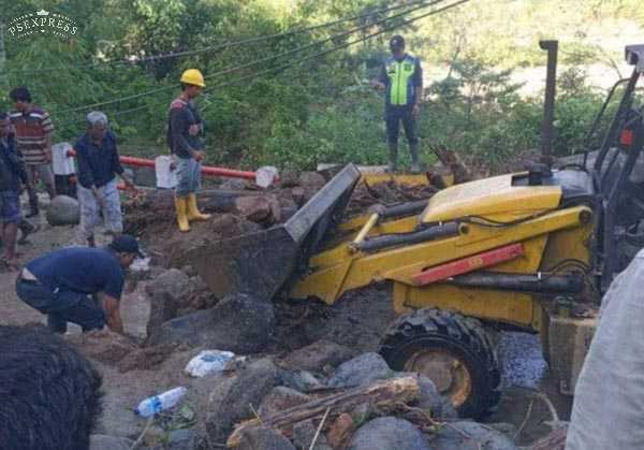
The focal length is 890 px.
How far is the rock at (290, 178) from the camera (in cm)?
1035.2
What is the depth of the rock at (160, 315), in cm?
692.6
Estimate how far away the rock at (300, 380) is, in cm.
521.5
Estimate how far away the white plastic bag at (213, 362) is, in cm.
571.1
